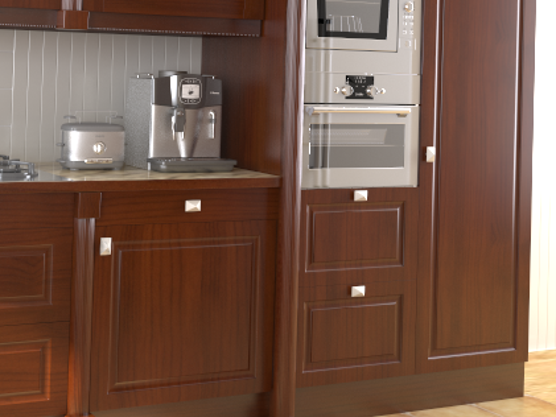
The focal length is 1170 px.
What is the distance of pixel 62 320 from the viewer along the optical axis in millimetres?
3433

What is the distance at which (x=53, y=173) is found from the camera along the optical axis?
3544mm

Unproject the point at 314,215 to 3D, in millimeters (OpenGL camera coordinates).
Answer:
(118, -21, -3836)

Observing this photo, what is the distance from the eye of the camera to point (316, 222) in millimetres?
3838

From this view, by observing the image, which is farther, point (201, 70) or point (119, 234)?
point (201, 70)

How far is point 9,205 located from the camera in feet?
10.8

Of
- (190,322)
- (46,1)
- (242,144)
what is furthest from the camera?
(242,144)

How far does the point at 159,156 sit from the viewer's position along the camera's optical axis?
3.76 metres

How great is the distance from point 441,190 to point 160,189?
3.56 feet

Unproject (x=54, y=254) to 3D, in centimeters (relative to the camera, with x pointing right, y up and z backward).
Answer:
(-64, -13, -339)

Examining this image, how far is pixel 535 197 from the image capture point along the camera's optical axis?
5.08m

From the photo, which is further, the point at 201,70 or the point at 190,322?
the point at 201,70

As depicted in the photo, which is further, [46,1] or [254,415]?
[254,415]

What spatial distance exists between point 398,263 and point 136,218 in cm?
99

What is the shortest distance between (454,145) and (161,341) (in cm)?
124

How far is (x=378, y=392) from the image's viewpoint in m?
4.07

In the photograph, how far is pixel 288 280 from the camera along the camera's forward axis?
12.2ft

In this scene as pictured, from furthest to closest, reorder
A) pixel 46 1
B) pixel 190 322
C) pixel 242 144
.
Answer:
pixel 242 144 > pixel 190 322 > pixel 46 1

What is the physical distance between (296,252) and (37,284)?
32.6 inches

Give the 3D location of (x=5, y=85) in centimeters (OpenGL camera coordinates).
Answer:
(-91, 41, -384)

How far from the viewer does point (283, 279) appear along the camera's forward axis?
373 cm

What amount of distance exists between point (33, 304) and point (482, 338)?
166 cm

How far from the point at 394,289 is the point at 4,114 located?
1.43 metres
